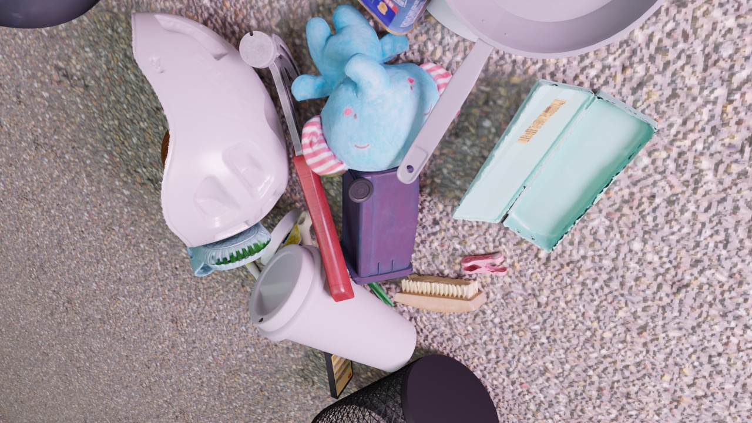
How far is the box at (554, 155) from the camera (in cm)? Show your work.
Edges: (606, 92), (515, 233)
Physical size across the view ≈ 17.4 cm
Apparent size = √((606 - 515)² + (233 - 92)²) = 168 px
Focal length ≈ 540 px
Distance from the camera = focal length · physical size / apparent size = 540 · 17.4 / 168 = 55.9 cm
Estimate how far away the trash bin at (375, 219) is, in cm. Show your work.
Edges: (382, 171), (380, 281)
Physical size across the view ≈ 13.6 cm
Apparent size = √((382 - 380)² + (281 - 171)²) = 110 px
Distance from the camera = focal length · physical size / apparent size = 540 · 13.6 / 110 = 66.8 cm
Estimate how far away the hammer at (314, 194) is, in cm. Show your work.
Edges: (254, 32), (353, 296)
Physical size across the view ≈ 33.1 cm
Apparent size = √((353 - 254)² + (296 - 32)²) = 282 px
Distance from the camera = focal length · physical size / apparent size = 540 · 33.1 / 282 = 63.4 cm
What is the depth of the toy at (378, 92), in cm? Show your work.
Edges: (401, 35), (320, 175)
Physical size across the view ≈ 16.8 cm
Apparent size = √((401 - 320)² + (175 - 35)²) = 162 px
Distance from the camera = focal length · physical size / apparent size = 540 · 16.8 / 162 = 56.0 cm
